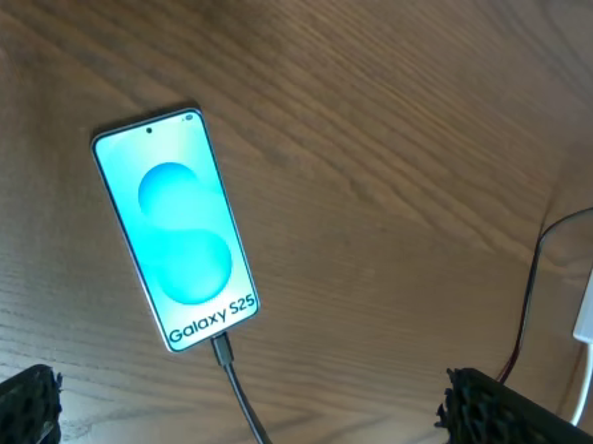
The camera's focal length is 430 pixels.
the phone at (154, 157) depth from viewpoint	25.6 centimetres
in-plane offset from the tool axis to the phone at (154, 157)	5.7 centimetres left; 0.3 centimetres up
